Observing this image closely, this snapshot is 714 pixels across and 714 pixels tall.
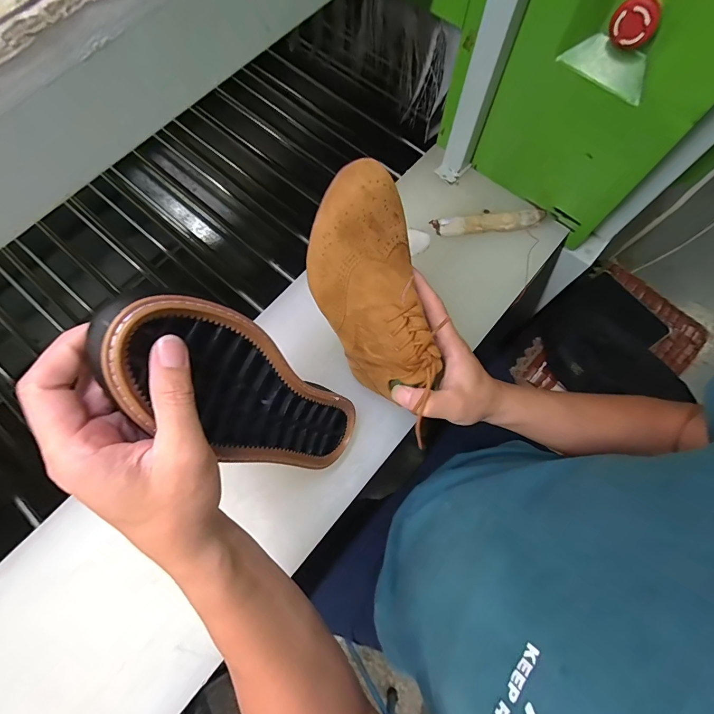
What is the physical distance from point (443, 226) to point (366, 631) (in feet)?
1.942

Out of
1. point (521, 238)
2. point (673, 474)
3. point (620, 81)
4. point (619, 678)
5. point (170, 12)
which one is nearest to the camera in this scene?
point (619, 678)

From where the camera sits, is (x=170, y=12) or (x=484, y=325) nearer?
(x=170, y=12)

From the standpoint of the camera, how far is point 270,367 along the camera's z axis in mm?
303

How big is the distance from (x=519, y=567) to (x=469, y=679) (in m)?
0.083

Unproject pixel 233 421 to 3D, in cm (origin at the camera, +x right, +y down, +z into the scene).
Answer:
(-9.6, 5.0, 29.2)

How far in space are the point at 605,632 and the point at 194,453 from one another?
0.825 feet

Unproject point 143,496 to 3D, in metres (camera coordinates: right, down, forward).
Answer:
(-0.118, 0.077, 0.208)

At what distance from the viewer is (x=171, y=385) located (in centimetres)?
21.9

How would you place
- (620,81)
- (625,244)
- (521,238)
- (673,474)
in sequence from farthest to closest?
(625,244), (521,238), (620,81), (673,474)

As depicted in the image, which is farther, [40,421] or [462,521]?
[462,521]

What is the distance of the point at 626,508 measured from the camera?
10.08 inches

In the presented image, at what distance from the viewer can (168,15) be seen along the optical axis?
236mm

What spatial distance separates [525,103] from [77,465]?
607 millimetres

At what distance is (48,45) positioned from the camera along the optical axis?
19.7 cm

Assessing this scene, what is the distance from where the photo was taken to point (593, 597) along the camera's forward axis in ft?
0.741

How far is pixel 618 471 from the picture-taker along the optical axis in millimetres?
302

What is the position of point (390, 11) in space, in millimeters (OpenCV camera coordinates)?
(43, -445, 485)

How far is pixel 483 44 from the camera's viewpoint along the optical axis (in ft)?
1.306

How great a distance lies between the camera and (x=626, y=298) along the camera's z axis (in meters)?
0.725

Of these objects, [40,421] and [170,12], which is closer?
[40,421]

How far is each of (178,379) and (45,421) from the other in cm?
6.5

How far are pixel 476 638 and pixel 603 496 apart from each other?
0.465 ft
